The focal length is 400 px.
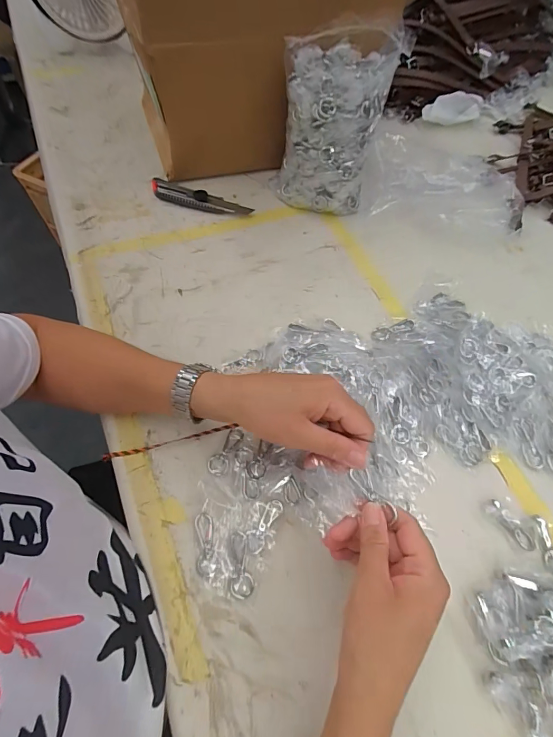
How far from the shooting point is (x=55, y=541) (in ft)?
0.911

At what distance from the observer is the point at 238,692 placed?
0.335m

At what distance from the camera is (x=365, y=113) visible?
0.528 meters

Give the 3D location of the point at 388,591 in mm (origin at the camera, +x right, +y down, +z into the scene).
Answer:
(83, 166, 297)

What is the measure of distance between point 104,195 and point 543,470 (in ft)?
2.377

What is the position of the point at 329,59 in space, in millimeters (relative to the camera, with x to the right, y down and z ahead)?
(68, -401, 518)

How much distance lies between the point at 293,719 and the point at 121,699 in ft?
0.456

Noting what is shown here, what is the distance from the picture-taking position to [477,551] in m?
0.409

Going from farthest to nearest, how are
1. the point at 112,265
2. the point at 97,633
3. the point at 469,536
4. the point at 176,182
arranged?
the point at 176,182, the point at 112,265, the point at 469,536, the point at 97,633

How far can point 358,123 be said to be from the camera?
0.530m

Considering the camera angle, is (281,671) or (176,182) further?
(176,182)

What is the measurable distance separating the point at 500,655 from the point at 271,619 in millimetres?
201

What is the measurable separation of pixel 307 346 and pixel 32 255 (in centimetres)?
176.9

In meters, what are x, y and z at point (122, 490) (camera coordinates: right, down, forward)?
(-0.159, 0.126, 0.412)

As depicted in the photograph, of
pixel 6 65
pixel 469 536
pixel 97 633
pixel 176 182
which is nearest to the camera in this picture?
pixel 97 633

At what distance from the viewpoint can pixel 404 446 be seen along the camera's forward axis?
17.89 inches

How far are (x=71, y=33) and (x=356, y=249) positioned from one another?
0.805 meters

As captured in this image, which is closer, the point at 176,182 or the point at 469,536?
the point at 469,536

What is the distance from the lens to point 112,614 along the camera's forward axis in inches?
12.32

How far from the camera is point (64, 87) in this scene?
79.8 cm

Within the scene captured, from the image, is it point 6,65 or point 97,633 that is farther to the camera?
point 6,65

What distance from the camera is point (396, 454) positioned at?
0.450 m

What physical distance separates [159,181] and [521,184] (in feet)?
1.989
